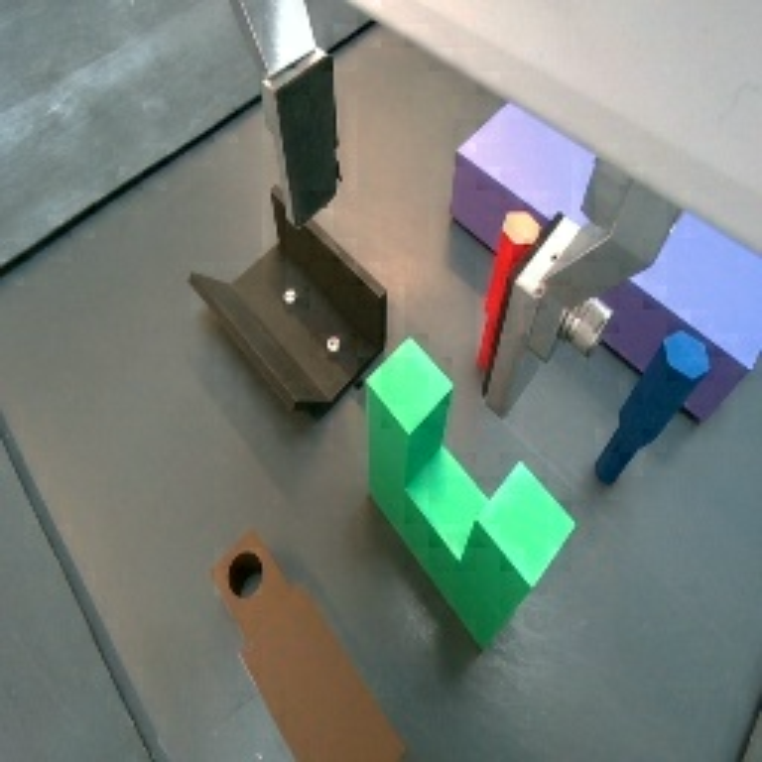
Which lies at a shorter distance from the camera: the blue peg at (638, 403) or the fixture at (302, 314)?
the blue peg

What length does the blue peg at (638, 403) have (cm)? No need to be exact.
approximately 10 cm

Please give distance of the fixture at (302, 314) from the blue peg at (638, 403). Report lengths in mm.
approximately 235 mm

